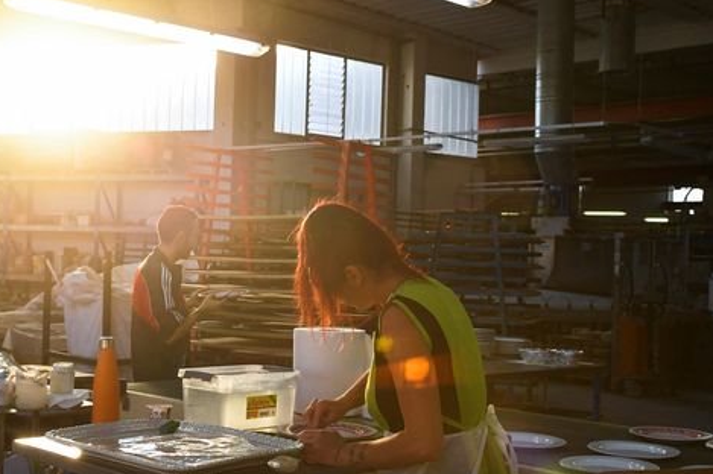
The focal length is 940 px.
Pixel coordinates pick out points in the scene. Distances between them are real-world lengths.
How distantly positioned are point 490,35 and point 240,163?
4.88 meters

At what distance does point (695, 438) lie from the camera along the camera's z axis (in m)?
3.44

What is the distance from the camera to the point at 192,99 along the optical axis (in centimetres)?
1185

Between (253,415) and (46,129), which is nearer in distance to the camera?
(253,415)

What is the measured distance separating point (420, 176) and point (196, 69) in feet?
12.1

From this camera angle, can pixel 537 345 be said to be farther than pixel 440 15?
No

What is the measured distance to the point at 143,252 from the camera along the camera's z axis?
11.5 m

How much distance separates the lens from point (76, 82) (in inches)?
485

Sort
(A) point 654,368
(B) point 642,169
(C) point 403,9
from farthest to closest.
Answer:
(B) point 642,169 > (C) point 403,9 > (A) point 654,368

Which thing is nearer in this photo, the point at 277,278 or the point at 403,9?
the point at 277,278

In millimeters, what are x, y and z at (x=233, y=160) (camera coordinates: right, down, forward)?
(-1513, -942, 11489)

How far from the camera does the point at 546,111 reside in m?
11.9

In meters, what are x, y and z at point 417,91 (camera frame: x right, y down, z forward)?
(0.86, -2.08, 13.68)

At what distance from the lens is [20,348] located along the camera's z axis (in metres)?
9.25

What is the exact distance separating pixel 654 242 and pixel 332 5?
5.06 meters

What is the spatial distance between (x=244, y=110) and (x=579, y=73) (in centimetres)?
753

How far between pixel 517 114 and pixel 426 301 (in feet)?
56.6

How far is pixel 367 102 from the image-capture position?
13484mm

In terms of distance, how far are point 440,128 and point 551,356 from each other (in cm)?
897

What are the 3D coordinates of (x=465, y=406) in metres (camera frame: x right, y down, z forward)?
(0.29, 0.44, 2.49)

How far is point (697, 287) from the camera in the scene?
15.1 m

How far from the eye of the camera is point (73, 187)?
40.4 feet

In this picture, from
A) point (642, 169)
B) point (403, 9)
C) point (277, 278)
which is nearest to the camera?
point (277, 278)
